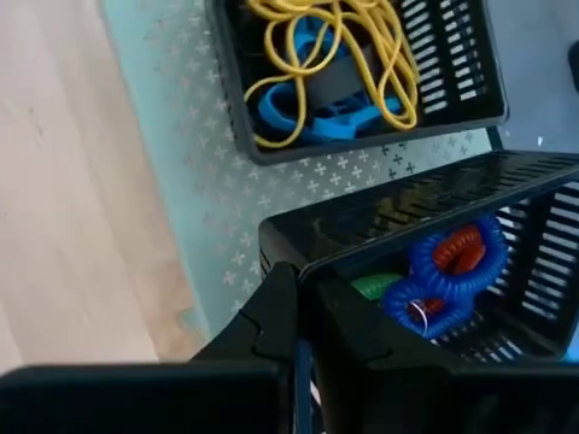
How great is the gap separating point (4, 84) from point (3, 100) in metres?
0.013

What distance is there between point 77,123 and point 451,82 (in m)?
0.284

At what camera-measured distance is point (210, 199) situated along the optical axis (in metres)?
0.202

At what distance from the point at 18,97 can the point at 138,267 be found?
16.6cm

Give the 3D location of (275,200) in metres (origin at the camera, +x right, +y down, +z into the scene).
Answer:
(-0.008, -0.009, 0.219)

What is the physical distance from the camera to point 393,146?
25.7 centimetres

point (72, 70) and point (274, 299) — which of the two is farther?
point (72, 70)

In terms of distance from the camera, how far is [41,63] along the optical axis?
0.304 meters

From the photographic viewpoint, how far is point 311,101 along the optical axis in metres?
0.208

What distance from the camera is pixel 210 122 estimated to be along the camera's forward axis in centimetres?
20.5

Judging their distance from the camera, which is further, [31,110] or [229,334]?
[31,110]

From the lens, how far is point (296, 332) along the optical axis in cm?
6.9

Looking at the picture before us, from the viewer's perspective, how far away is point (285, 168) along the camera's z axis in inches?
8.76

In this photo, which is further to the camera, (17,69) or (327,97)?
(17,69)

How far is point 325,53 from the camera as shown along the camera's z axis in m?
0.211

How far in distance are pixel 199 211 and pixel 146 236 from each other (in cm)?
15.5

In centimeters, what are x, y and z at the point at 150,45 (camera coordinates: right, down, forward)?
(-7.1, -8.8, 19.4)
